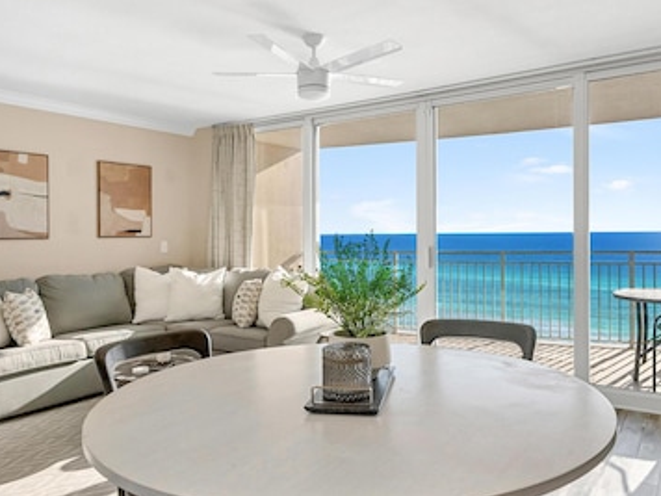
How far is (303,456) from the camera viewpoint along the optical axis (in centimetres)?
106

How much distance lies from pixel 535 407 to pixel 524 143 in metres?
3.48

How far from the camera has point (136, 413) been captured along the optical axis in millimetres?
1333

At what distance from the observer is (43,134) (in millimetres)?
4940

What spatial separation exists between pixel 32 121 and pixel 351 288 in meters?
4.44

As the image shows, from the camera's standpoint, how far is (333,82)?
169 inches

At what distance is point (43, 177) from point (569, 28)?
14.1ft

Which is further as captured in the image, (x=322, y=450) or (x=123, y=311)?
(x=123, y=311)

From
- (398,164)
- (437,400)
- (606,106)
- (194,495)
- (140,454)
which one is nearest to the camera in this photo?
(194,495)

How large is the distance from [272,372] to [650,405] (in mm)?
3221

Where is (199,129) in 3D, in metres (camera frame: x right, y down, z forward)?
(-1.44, -1.32, 6.21)

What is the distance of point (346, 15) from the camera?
3033 millimetres

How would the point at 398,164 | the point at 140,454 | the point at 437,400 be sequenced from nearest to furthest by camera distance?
the point at 140,454 < the point at 437,400 < the point at 398,164

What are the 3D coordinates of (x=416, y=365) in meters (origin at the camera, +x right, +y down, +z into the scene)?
(0.28, 0.37, 1.77)

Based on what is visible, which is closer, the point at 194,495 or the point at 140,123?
the point at 194,495

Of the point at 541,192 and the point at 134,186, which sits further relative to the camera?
the point at 134,186

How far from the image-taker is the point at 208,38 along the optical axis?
11.1ft

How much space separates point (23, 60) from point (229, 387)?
3338 millimetres

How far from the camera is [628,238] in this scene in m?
4.58

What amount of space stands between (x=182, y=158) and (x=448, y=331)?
15.3 ft

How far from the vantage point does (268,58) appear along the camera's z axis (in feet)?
12.5

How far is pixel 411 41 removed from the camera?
3.45 metres

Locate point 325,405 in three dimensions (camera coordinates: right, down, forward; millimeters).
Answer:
(-9, 378, 1334)
